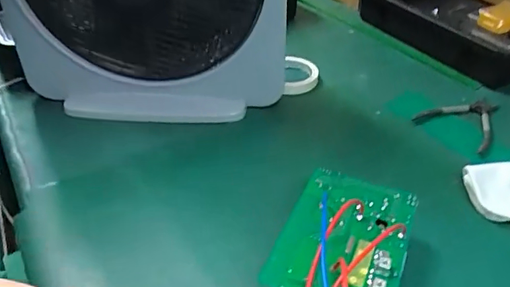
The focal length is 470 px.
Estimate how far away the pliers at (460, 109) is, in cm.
68.5
